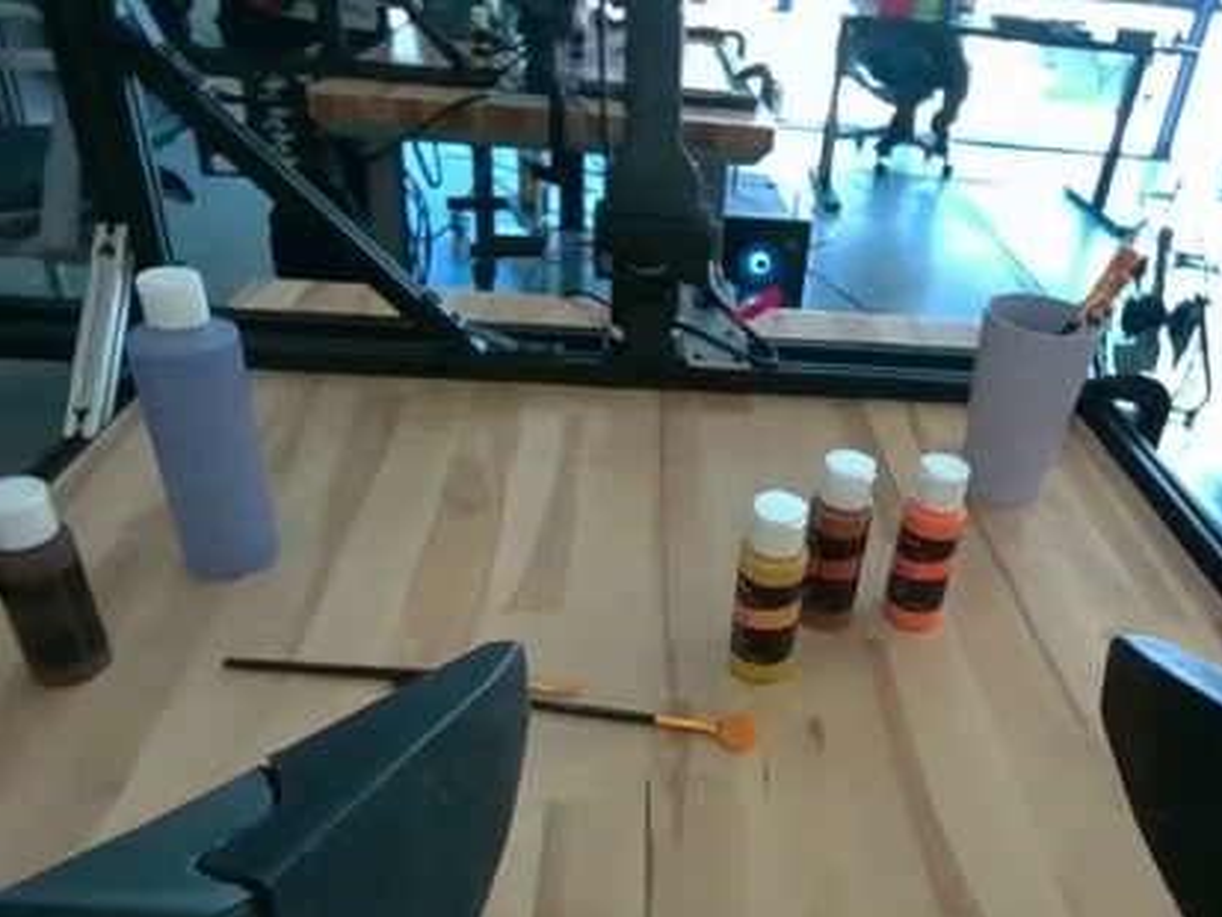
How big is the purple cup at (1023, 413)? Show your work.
True size ≈ 14.5 cm
Edge pixels: (1004, 508), (1047, 296)
Apparent size = √((1047 − 1004)² + (508 − 296)²) = 216 px
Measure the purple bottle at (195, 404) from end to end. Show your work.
True size ≈ 16.7 cm
Edge pixels: (166, 266), (233, 578)
Apparent size = √((233 − 166)² + (578 − 266)²) = 319 px
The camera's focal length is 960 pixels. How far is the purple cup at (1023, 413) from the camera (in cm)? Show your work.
Distance from the camera = focal length × true size ÷ apparent size = 960 × 14.5 ÷ 216 = 64.4 cm
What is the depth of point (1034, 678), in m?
0.520
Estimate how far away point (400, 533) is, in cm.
57.3
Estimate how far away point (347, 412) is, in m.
0.691
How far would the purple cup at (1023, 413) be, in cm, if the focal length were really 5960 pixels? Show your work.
Distance from the camera = focal length × true size ÷ apparent size = 5960 × 14.5 ÷ 216 = 400.1 cm
